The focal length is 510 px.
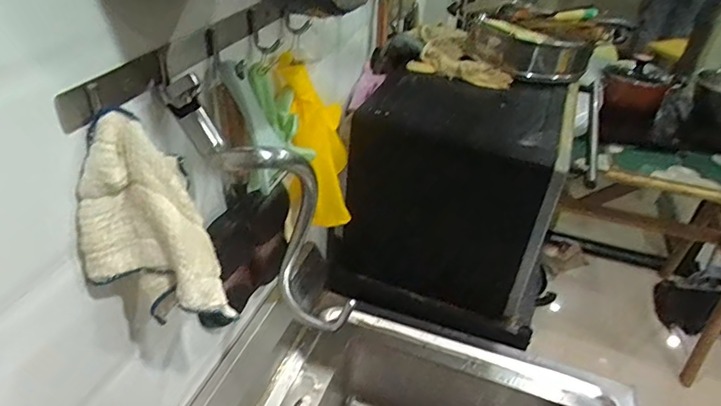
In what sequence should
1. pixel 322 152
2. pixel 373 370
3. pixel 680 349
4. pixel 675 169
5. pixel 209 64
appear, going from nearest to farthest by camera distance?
pixel 209 64 → pixel 322 152 → pixel 373 370 → pixel 675 169 → pixel 680 349

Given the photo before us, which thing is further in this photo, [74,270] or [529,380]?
[529,380]

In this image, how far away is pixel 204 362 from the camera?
69.8cm

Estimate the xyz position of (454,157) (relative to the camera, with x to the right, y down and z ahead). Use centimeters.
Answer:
(15.3, -7.4, 82.6)

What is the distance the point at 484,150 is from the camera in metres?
0.79

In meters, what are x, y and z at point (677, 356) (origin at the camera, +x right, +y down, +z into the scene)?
(1.149, 0.555, 1.831)

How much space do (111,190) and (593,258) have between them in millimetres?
2201

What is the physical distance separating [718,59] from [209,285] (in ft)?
7.82

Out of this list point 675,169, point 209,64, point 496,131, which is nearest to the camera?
point 209,64

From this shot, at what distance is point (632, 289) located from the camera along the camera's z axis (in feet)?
6.72

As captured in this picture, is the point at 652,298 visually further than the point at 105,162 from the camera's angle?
Yes

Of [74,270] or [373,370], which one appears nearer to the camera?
[74,270]

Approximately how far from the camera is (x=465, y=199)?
0.87 metres

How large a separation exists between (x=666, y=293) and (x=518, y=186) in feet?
5.21

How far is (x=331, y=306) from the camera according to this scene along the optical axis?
100.3cm

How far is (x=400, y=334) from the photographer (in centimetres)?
91.8

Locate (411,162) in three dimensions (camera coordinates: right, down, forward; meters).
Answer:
(0.088, -0.070, 0.873)

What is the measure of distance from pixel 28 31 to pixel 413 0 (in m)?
0.97

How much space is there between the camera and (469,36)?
1.09 meters

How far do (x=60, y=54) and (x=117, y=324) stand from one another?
0.26m

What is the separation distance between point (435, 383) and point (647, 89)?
1125 millimetres

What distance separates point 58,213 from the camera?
0.40m

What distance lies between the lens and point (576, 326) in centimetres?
197.1
